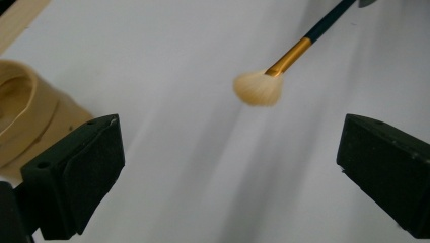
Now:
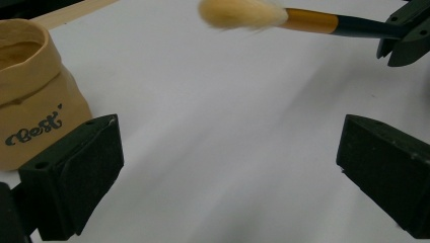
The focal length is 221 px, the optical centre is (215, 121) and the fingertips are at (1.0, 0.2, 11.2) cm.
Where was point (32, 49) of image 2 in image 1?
[20, 83]
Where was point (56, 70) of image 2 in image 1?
[54, 101]
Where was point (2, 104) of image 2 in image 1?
[25, 149]
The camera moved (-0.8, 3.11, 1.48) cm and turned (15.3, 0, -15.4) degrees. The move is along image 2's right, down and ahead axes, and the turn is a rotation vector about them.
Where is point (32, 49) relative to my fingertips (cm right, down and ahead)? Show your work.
Match in image 1: (20, 83)
Lens distortion: small
Corrected for the turn = (20, 83) rotated by (-15.3, 0, 15.4) degrees = (36, 93)
Parallax in y = 93 - 49 = 44 px
Pixels from centre = 93 - 121 = -28 px
Depth = (focal length * move down - pixels from centre * move ahead) / parallax = (221 * 3.11 - (-28) * 1.48) / 44 = (687.31 - (-41.44)) / 44 = 728.75 / 44 = 16.6 cm
Right of the camera: about -13.9 cm
Down from the camera: about -5.5 cm
From the fingertips = (right, down, depth) - fingertips = (-13.9, -5.5, 16.6) - (1.0, 0.2, 11.2) = (-14.9, -5.7, 5.4) cm
If I closed now, would that point be between the fingertips? no
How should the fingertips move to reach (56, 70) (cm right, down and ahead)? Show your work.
Match in image 1: (54, 101)
Lens distortion: small
Corrected for the turn = (54, 101) rotated by (-15.3, 0, 15.4) degrees = (59, 118)
Parallax in y = 118 - 70 = 48 px
Pixels from centre = 118 - 121 = -3 px
Depth = (focal length * move down - pixels from centre * move ahead) / parallax = (221 * 3.11 - (-3) * 1.48) / 48 = (687.31 - (-4.44)) / 48 = 691.75 / 48 = 14.4 cm
Right of the camera: about -10.5 cm
Down from the camera: about -3.4 cm
From the fingertips = (right, down, depth) - fingertips = (-10.5, -3.4, 14.4) - (1.0, 0.2, 11.2) = (-11.5, -3.6, 3.2) cm
If I closed now, would that point be between the fingertips? no
